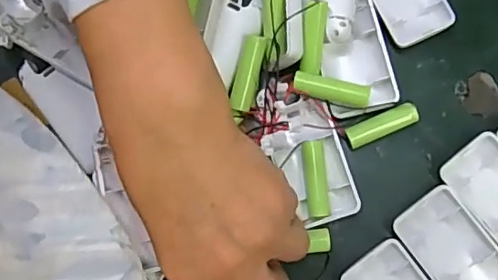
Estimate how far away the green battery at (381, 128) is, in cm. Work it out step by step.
Edge pixels: (346, 140), (417, 110)
Real size ≈ 5.1 cm
Size in pixels = √((417 − 346)² + (140 − 110)²) = 77 px
Focal length ≈ 520 px
Depth = focal length × real size / size in pixels = 520 × 5.1 / 77 = 34.4 cm
